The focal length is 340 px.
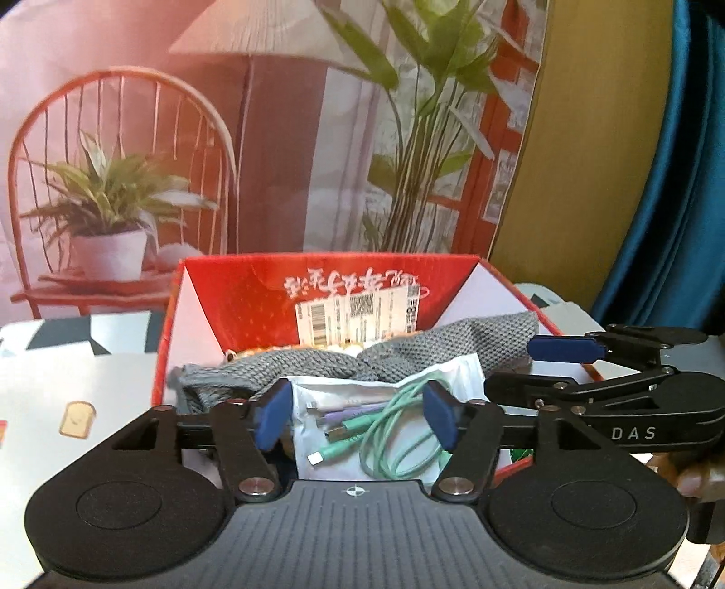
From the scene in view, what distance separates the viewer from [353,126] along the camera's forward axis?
457 mm

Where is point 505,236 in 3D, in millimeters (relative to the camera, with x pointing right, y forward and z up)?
(317, 660, 147)

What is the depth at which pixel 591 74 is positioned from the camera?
418mm

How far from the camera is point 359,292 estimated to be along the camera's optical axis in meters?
0.33

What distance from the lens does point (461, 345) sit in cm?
25.9

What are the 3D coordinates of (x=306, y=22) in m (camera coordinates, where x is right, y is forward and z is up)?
(-0.067, 0.336, 0.385)

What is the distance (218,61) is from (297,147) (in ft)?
0.58

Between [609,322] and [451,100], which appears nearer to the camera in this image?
[451,100]

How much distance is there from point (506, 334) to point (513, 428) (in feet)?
0.60

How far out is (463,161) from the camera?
541 millimetres

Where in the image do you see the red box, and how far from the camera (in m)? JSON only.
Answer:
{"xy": [253, 299], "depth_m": 0.299}

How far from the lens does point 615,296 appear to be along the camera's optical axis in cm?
58.2

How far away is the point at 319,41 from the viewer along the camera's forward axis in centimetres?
36.0

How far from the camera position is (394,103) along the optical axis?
0.45 m

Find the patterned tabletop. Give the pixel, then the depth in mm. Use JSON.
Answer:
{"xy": [81, 385], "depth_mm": 267}

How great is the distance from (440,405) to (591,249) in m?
0.70

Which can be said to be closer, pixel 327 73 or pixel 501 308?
pixel 501 308

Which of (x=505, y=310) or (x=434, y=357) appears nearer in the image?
(x=434, y=357)

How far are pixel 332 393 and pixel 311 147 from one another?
382mm
